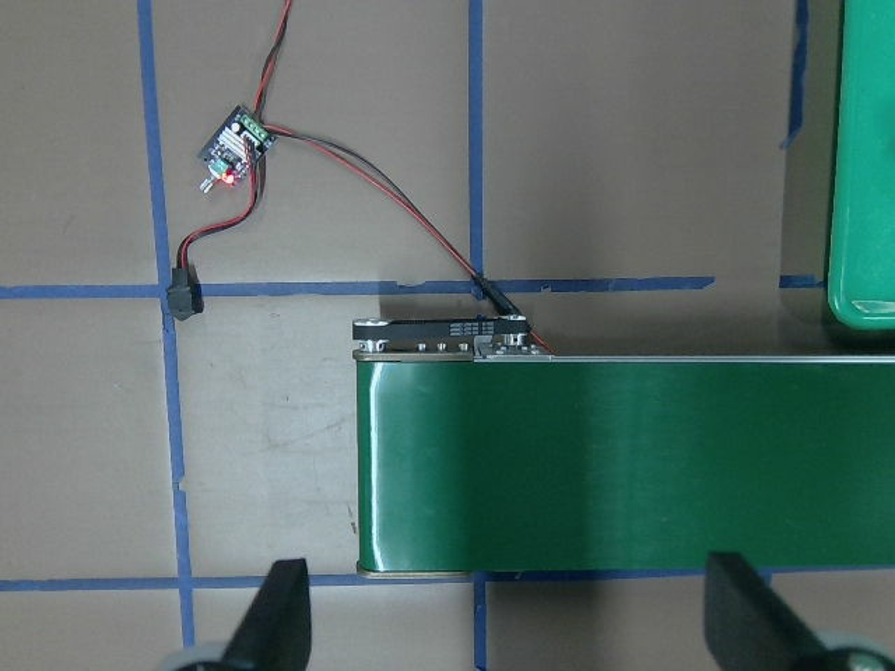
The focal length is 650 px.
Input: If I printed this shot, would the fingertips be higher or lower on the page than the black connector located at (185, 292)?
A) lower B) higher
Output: A
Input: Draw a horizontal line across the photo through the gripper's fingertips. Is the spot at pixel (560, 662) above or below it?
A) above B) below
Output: B
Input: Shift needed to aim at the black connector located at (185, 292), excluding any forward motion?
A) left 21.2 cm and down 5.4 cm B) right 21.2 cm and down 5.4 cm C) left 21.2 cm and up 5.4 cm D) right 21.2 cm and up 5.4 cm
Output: C
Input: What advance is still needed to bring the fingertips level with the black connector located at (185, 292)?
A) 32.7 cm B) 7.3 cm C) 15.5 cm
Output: A
